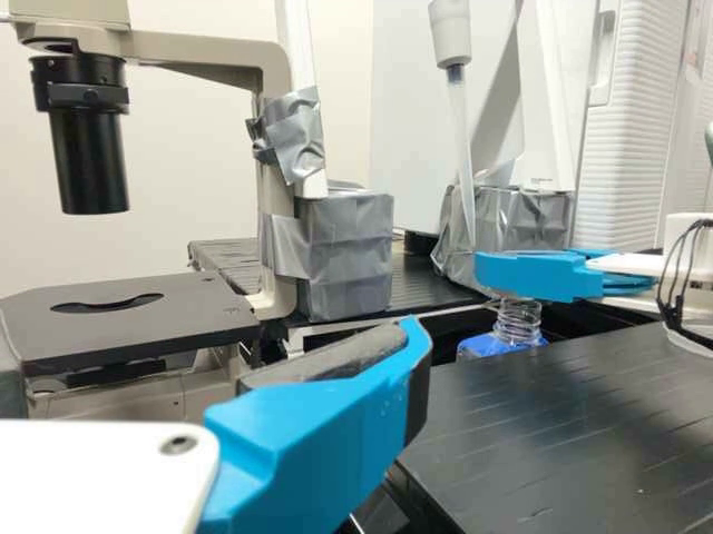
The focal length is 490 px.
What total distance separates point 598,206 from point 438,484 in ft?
1.354

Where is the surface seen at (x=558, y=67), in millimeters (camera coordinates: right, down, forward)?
(209, -208, 508)

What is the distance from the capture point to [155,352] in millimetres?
327

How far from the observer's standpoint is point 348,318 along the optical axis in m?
0.441

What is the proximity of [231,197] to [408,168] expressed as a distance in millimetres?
564

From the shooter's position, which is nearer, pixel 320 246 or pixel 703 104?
pixel 320 246

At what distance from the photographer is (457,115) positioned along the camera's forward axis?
1.480 feet

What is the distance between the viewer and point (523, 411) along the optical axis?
0.283 m

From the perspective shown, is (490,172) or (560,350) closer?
(560,350)

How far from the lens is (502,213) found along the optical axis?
19.15 inches

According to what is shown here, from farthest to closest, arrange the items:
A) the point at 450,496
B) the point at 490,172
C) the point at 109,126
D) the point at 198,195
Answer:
the point at 198,195, the point at 490,172, the point at 109,126, the point at 450,496

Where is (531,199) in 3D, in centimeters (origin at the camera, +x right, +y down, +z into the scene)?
(17.4, -6.7, 48.4)

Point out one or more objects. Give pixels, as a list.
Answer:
- clear plastic bottle [518, 325]

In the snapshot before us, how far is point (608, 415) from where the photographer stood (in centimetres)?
28.0

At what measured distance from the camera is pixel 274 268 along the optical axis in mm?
415

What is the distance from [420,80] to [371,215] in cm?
32.8

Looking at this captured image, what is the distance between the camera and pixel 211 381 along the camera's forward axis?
1.278 ft

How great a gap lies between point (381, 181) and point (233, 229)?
506mm
